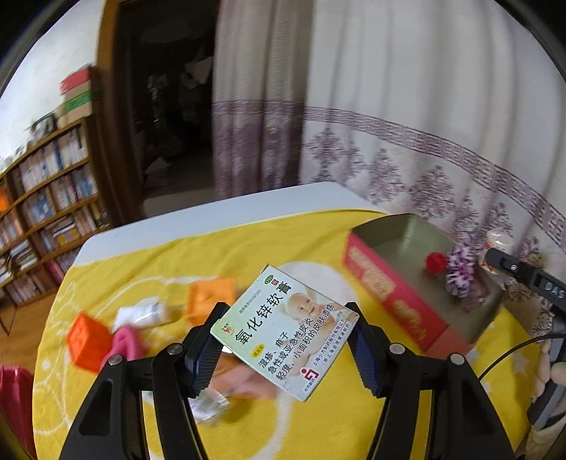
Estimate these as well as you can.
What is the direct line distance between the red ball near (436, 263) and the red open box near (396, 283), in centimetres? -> 12.3 cm
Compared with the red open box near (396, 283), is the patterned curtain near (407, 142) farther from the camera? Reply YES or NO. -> YES
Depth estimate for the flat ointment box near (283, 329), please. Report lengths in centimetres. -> 8.4 cm
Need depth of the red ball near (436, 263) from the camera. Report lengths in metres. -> 0.291 m
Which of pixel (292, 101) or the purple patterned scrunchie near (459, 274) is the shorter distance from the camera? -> the purple patterned scrunchie near (459, 274)
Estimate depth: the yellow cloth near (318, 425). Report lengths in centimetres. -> 15.5 cm
